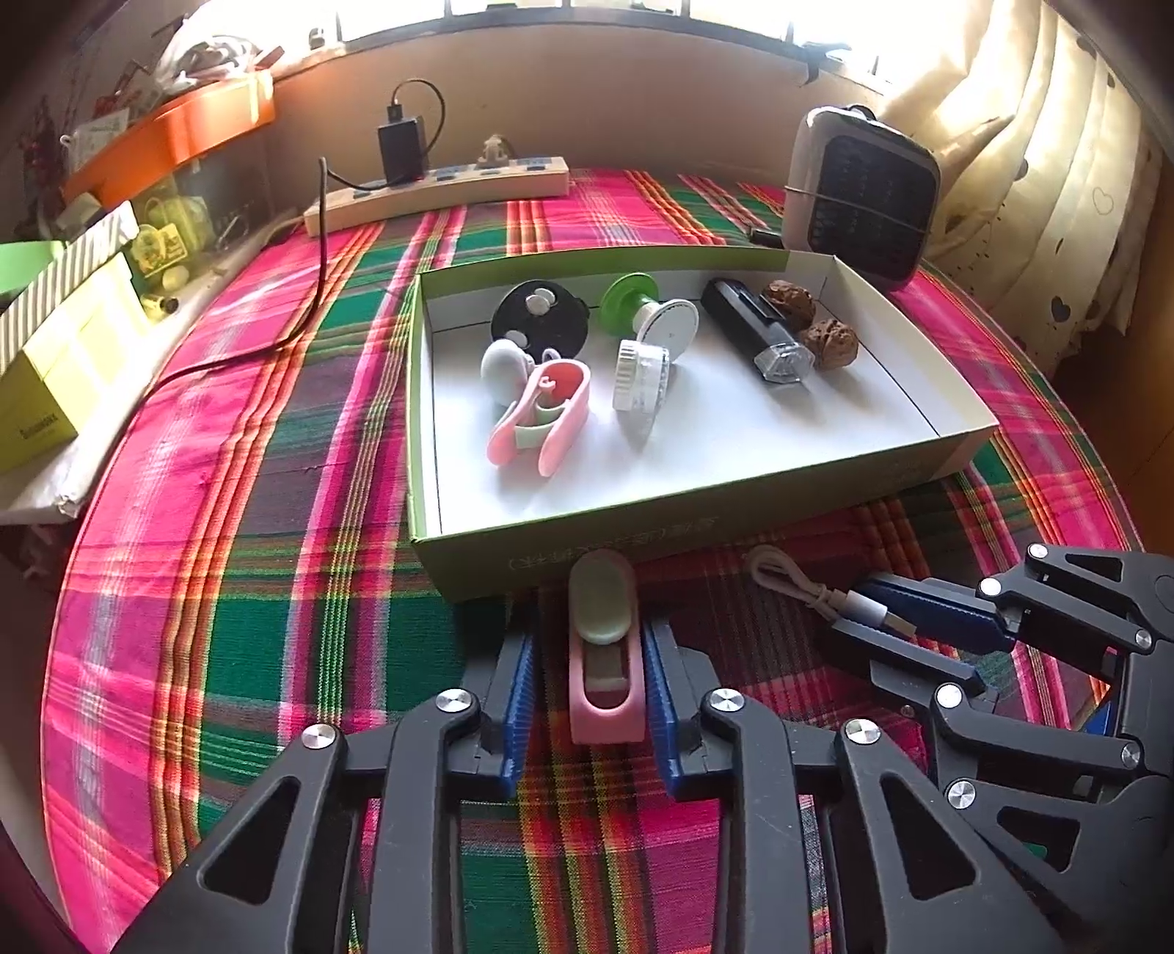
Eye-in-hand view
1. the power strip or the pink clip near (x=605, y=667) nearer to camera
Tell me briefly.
Should be the pink clip.
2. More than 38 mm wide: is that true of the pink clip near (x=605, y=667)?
nope
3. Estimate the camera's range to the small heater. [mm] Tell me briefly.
Maybe 209 mm.
